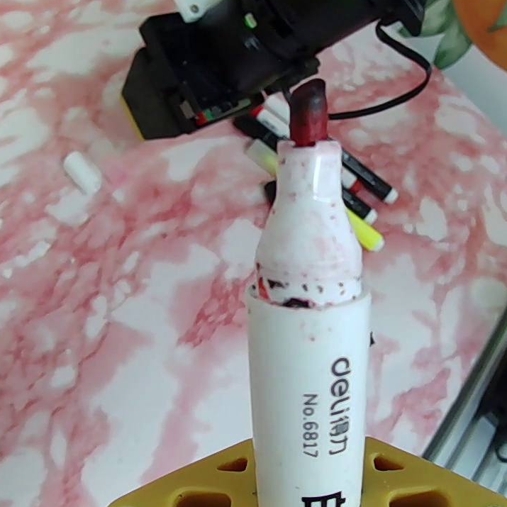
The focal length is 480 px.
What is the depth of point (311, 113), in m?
0.059
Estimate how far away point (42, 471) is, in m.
0.207
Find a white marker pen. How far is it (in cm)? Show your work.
Pixel: (310, 305)
Opposite edges: (248, 330), (369, 330)
Apparent size = 369 - 248 = 121 px
True size ≈ 1.5 cm
Distance = focal length · true size / apparent size = 480 · 1.5 / 121 = 6.0 cm
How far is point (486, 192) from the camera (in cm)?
51.7
